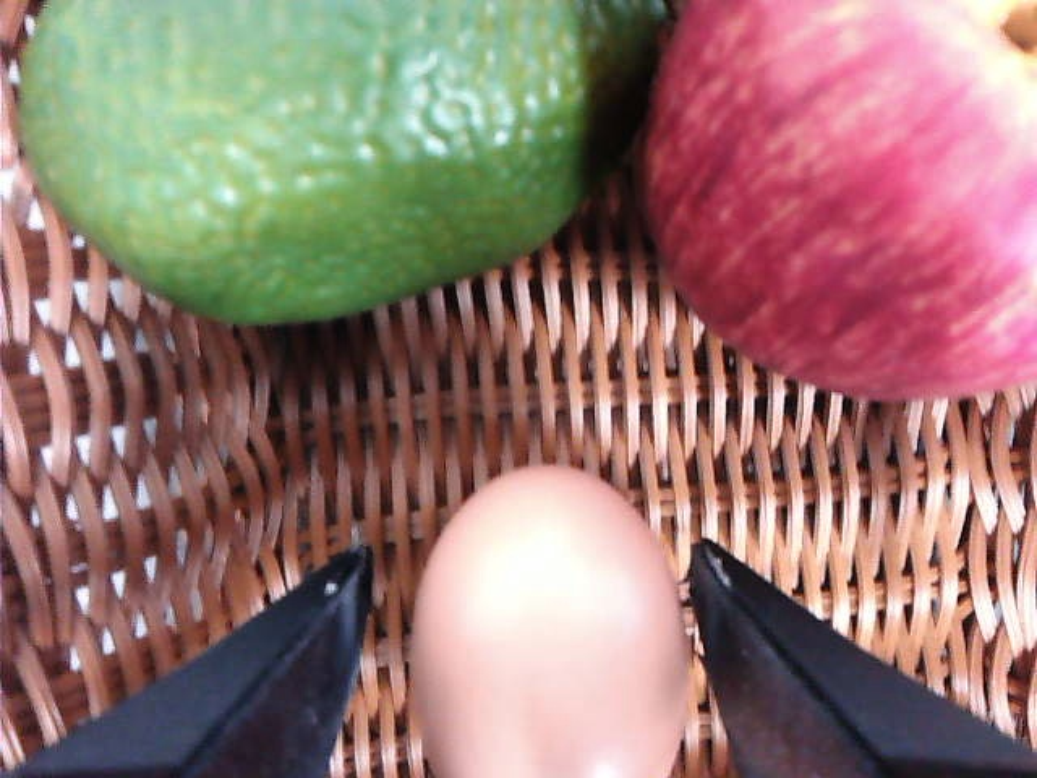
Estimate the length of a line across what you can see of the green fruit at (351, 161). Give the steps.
Real span ~ 7.3 cm
Edge pixels: (31, 161), (614, 161)
Span in the image = 614 - 31 = 583 px
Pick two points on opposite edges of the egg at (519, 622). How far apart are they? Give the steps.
Real span ~ 4.0 cm
Edge pixels: (413, 622), (682, 622)
Span in the image = 682 - 413 = 269 px
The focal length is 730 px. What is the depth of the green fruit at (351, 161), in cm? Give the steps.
Depth = focal length * real span / span in the image = 730 * 7.3 / 583 = 9.1 cm
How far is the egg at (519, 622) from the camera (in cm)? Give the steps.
Depth = focal length * real span / span in the image = 730 * 4.0 / 269 = 10.9 cm
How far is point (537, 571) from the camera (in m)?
0.104
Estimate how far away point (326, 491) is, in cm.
13.9
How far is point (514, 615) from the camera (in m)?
0.103
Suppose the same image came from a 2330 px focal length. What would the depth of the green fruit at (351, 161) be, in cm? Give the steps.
Depth = focal length * real span / span in the image = 2330 * 7.3 / 583 = 29.2 cm
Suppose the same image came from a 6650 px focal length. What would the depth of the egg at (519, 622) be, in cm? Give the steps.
Depth = focal length * real span / span in the image = 6650 * 4.0 / 269 = 98.9 cm
